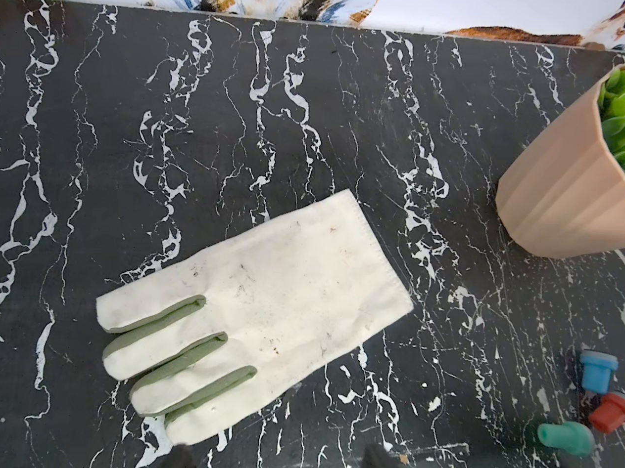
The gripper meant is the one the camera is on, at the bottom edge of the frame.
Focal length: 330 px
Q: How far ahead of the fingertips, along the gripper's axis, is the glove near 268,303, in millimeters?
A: The glove near 268,303: 187 mm.
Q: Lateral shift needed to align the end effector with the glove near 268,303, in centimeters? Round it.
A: Around 1 cm left.
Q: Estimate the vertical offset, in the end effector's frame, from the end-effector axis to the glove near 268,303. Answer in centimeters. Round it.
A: It's 6 cm down in the gripper's frame.
